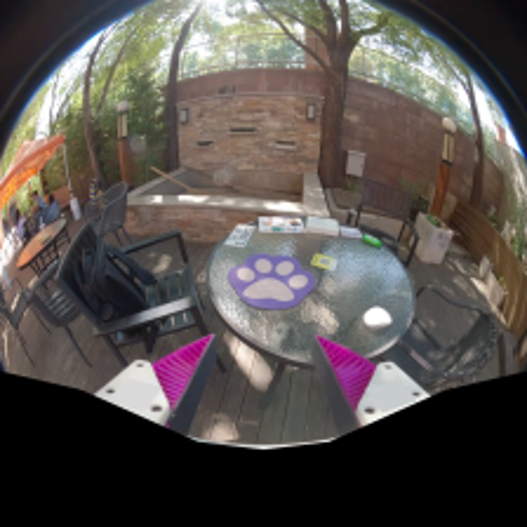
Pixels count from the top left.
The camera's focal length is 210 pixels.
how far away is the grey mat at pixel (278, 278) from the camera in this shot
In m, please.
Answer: 0.658 m.
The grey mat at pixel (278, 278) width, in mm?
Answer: 262 mm.
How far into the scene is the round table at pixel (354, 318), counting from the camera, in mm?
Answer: 534 mm.
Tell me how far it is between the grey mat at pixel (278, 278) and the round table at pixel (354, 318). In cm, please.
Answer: 26.7 cm.
